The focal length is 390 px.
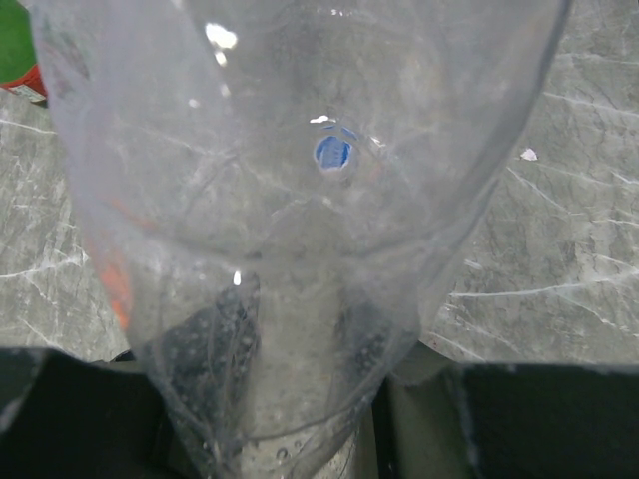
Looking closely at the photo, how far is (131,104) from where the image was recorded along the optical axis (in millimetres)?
323

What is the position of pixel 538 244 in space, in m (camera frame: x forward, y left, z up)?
(0.232, -0.132, -0.002)

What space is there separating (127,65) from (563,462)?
1.262ft

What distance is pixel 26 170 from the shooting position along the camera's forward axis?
1.177 ft

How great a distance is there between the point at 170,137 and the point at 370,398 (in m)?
0.29

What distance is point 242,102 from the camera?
0.30 m

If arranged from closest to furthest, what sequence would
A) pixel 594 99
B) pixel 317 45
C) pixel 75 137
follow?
pixel 594 99, pixel 317 45, pixel 75 137

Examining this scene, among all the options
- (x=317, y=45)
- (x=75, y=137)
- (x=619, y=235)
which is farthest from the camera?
(x=75, y=137)

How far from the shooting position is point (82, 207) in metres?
0.32

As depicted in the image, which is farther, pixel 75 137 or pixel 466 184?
pixel 75 137

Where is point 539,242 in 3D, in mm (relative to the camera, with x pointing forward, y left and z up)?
(233, -133, -1)

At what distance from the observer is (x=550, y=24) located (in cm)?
27.5

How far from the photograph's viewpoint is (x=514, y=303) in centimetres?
22.6

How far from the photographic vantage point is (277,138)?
0.955 ft

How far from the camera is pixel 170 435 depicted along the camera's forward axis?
7.0 centimetres

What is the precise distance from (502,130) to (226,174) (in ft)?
0.64

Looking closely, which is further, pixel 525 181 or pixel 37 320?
pixel 37 320

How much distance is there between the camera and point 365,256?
25.3 centimetres

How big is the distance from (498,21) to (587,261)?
18.0 centimetres

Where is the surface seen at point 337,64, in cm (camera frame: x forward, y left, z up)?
(28.9, -1.5, 13.2)

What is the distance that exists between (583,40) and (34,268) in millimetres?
451
